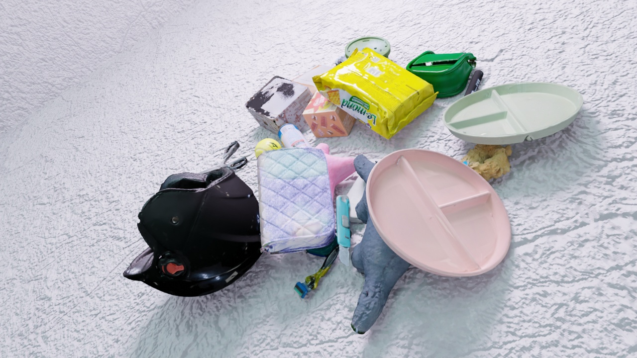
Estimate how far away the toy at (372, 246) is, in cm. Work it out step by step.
Edges: (364, 155), (364, 333)
Actual span across the view ≈ 29.3 cm
Span in the image = 333 - 155 = 178 px
Focal length ≈ 460 px
Depth = focal length × actual span / span in the image = 460 × 29.3 / 178 = 75.7 cm
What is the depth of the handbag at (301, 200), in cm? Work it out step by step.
Edges: (296, 148), (296, 252)
Actual span across the view ≈ 19.0 cm
Span in the image = 252 - 148 = 104 px
Depth = focal length × actual span / span in the image = 460 × 19.0 / 104 = 84.0 cm
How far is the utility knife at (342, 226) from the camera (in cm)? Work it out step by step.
Edges: (342, 194), (344, 264)
Actual span across the view ≈ 12.1 cm
Span in the image = √((344 - 342)² + (264 - 194)²) = 70 px
Depth = focal length × actual span / span in the image = 460 × 12.1 / 70 = 79.5 cm
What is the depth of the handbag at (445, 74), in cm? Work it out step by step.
Edges: (405, 67), (474, 67)
Actual span across the view ≈ 15.2 cm
Span in the image = 474 - 405 = 69 px
Depth = focal length × actual span / span in the image = 460 × 15.2 / 69 = 101.3 cm
